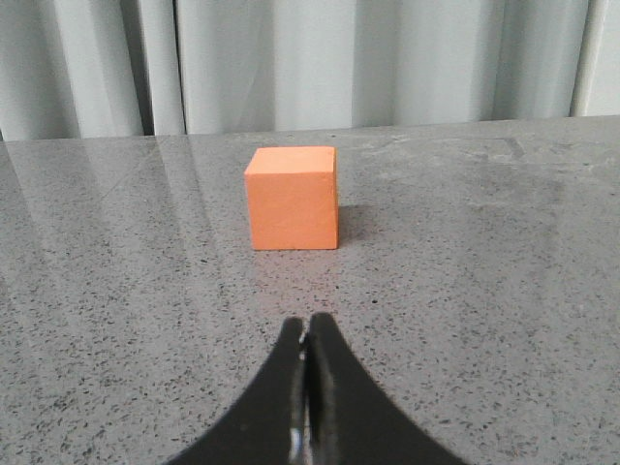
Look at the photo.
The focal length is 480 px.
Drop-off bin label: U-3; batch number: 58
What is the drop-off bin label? U-3
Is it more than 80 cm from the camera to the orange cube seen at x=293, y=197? nope
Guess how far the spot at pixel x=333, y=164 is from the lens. 33.1 cm
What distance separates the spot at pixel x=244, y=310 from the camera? 28.0 cm
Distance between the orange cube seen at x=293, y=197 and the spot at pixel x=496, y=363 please 16.1 cm
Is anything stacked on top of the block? No, nothing is on it.
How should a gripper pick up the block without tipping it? Grip opposite sides and lift straight up.
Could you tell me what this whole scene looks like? A plain orange block sits on a speckled grey surface, with pale, curtain-like folds behind it. The dark tips of a gripper reach in from the bottom of the view.
